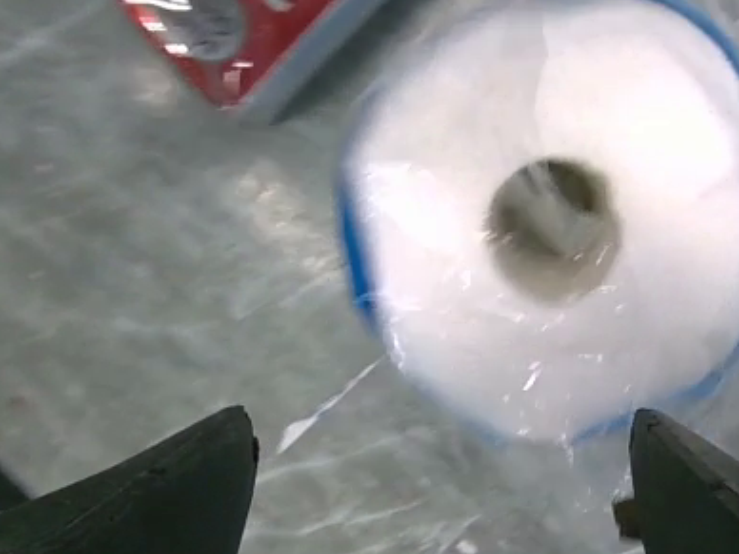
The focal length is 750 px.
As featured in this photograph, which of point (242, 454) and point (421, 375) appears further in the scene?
point (421, 375)

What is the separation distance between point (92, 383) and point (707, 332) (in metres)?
0.260

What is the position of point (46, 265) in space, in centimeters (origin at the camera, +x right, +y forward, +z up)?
(-13.4, 33.2, 0.4)

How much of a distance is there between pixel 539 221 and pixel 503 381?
41 millimetres

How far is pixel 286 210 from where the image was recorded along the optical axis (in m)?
0.305

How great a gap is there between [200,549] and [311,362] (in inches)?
7.53

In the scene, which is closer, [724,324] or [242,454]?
[242,454]

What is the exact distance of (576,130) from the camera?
17.6cm

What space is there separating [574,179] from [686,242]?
31 millimetres

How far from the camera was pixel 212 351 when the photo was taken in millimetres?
321

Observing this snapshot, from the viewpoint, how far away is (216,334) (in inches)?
12.59

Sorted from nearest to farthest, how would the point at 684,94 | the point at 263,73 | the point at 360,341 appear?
1. the point at 684,94
2. the point at 263,73
3. the point at 360,341

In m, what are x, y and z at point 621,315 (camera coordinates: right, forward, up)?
(0.063, 0.181, -0.009)

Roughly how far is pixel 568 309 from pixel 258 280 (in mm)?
159

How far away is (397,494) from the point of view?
312 millimetres

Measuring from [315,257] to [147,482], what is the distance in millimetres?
204

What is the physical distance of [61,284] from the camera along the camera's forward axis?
33.2cm

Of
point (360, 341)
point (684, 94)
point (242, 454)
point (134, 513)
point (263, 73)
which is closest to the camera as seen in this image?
point (134, 513)

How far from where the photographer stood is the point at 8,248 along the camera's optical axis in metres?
0.335

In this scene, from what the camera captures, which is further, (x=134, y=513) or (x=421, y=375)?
(x=421, y=375)

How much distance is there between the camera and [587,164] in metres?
0.178

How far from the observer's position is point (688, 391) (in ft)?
0.589

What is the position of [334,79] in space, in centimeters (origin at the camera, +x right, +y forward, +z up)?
(-1.2, 29.3, 7.4)
